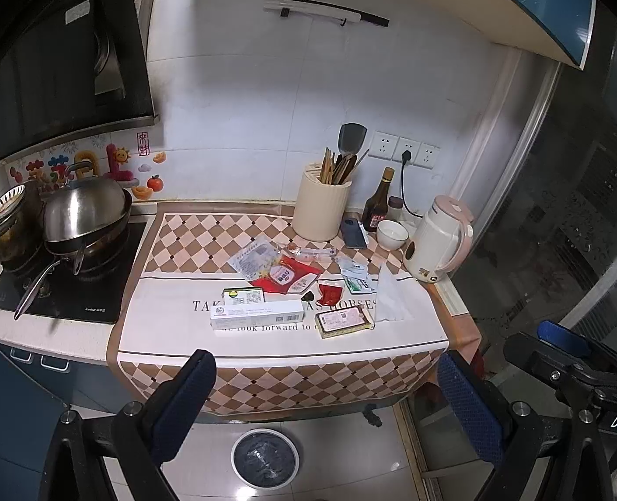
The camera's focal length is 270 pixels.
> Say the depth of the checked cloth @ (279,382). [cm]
Roughly 57cm from the viewpoint.
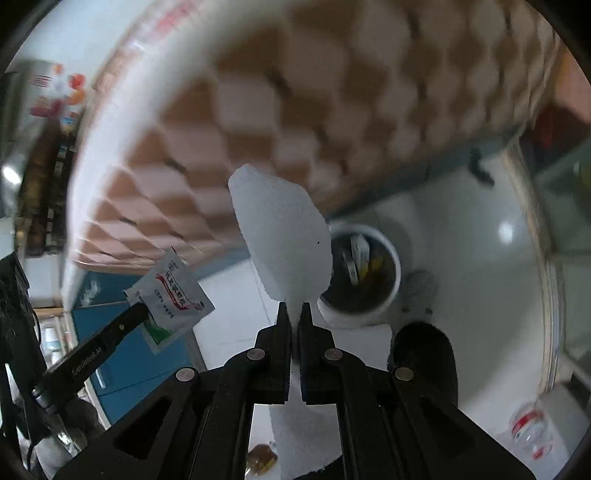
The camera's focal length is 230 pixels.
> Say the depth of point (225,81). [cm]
Roughly 12cm from the viewpoint.
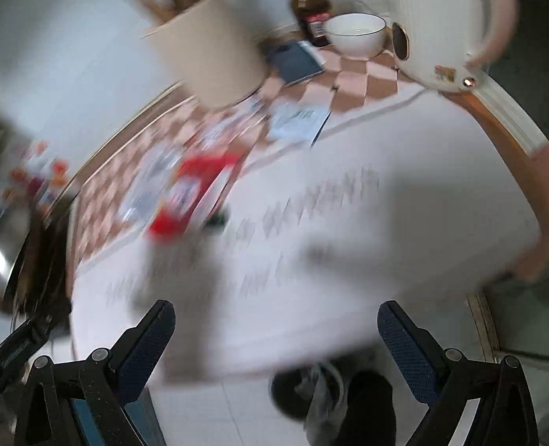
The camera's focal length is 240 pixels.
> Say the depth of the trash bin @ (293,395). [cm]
Roughly 73cm from the viewpoint.
